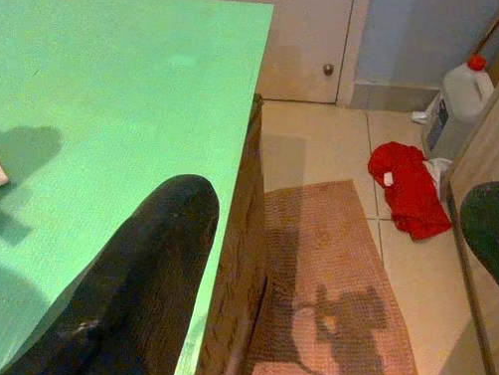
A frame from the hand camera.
Tell me how far into the scene the red cloth @ [417, 212] sits, measured from the camera. Answer in a sentence. Answer: It's roughly 913 millimeters from the lens.
distance from camera to the brown rug @ [329, 349]? Tell me briefly. Answer: Around 773 millimeters.
What width must the gripper clear to close on the red cloth @ [417, 212]? Tell me briefly. Answer: Close to 119 millimeters.
Please, the length of the red cloth @ [417, 212]? Tell me briefly. Answer: close to 252 millimeters
